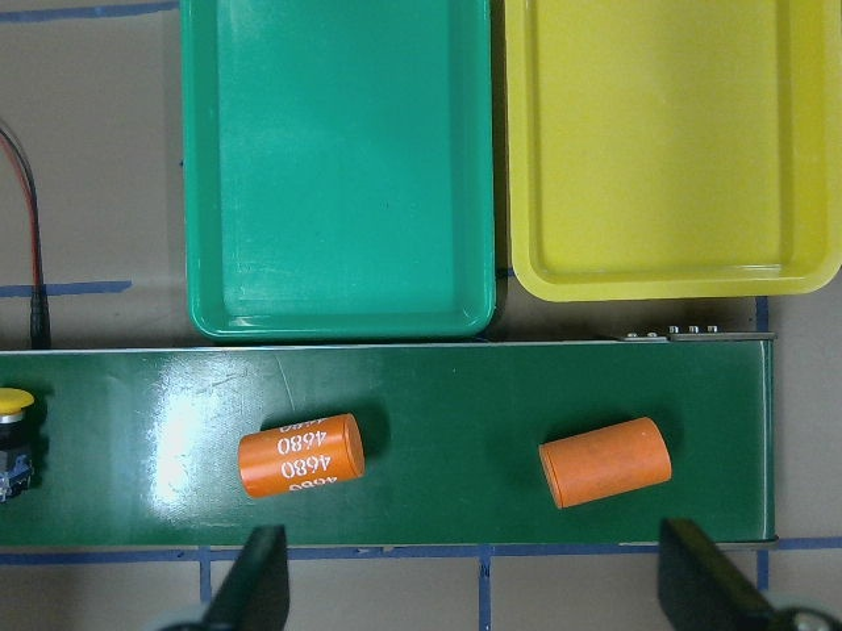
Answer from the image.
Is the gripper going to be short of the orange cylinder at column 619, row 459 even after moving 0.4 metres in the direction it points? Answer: No
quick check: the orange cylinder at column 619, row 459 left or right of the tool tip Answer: Right
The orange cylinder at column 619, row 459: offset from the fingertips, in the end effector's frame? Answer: Right by 0.125 metres, down by 0.074 metres, forward by 0.266 metres
